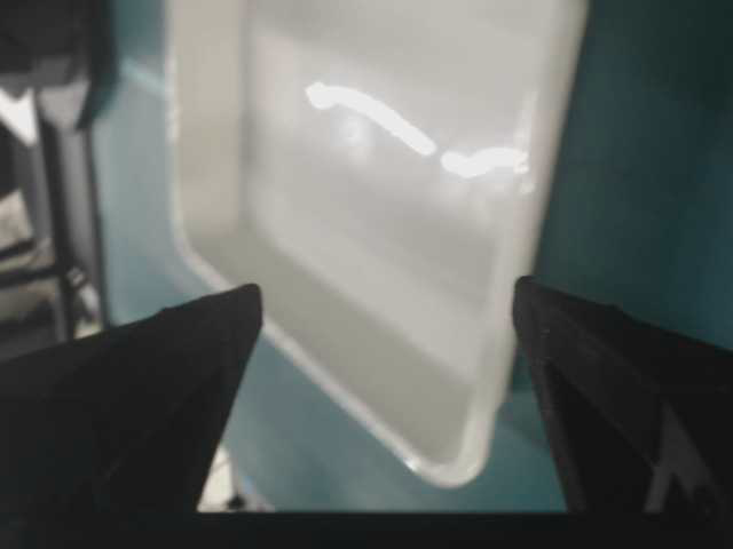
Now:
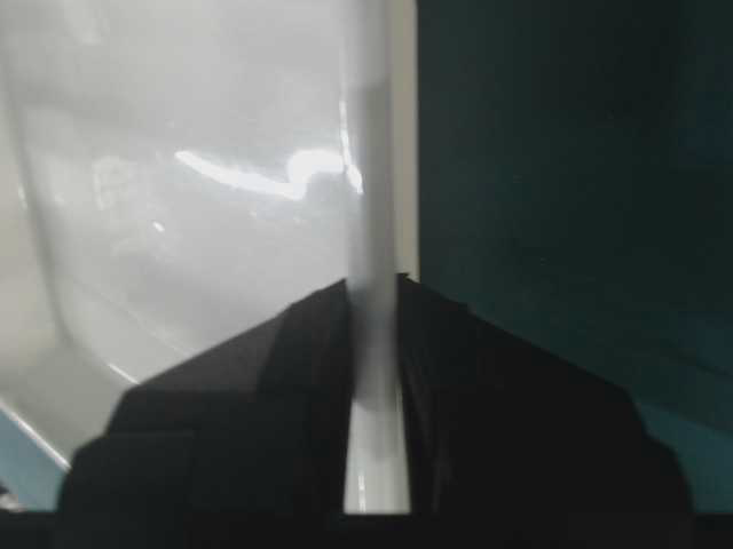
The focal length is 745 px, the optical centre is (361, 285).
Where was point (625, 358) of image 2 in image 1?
[669, 252]
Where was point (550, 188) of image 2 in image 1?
[641, 139]
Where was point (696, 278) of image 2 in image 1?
[719, 202]
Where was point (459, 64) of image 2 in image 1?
[598, 54]
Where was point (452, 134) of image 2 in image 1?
[585, 98]
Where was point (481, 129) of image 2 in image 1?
[604, 97]
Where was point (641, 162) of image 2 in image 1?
[698, 128]
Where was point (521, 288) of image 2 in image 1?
[611, 202]
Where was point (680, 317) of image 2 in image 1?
[706, 226]
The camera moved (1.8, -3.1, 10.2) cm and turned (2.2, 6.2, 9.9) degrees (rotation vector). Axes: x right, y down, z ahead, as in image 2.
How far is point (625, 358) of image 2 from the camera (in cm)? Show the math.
In image 1: (669, 252)
Lens distortion: small
Without the rotation = (669, 252) rotated by (-2.2, -6.2, -9.9) degrees = (571, 238)
Disparity in y = 238 - 358 = -120 px
Pixels from centre = 238 - 285 = -47 px
Depth = (focal length * move down - pixels from centre * move ahead) / disparity = (745 * (-3.1) - (-47) * 10.2) / (-120) = (-2309.5 - (-479.4)) / (-120) = -1830.1 / (-120) = 15.3 cm
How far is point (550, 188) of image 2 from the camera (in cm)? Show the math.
In image 1: (641, 139)
Lens distortion: small
Without the rotation = (641, 139) rotated by (-2.2, -6.2, -9.9) degrees = (526, 135)
Disparity in y = 135 - 188 = -53 px
Pixels from centre = 135 - 285 = -150 px
Depth = (focal length * move down - pixels from centre * move ahead) / disparity = (745 * (-3.1) - (-150) * 10.2) / (-53) = (-2309.5 - (-1530)) / (-53) = -779.5 / (-53) = 14.7 cm
